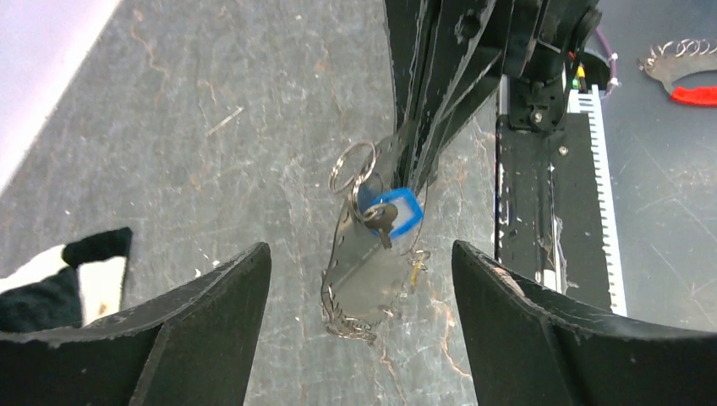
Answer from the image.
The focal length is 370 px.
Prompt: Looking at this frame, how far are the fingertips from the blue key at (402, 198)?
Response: about 27 mm

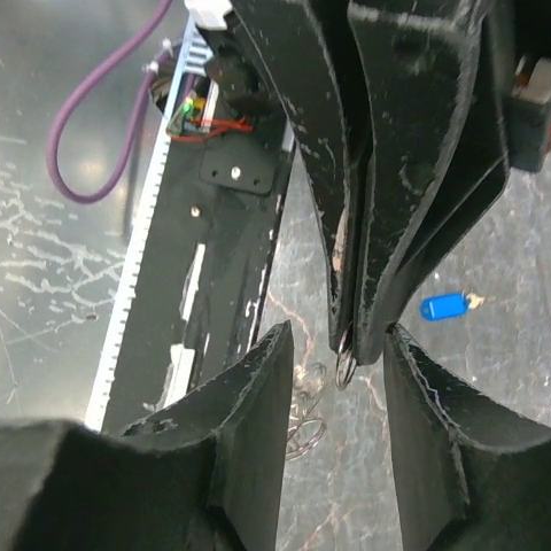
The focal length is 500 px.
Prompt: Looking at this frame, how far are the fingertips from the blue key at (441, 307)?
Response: about 345 mm

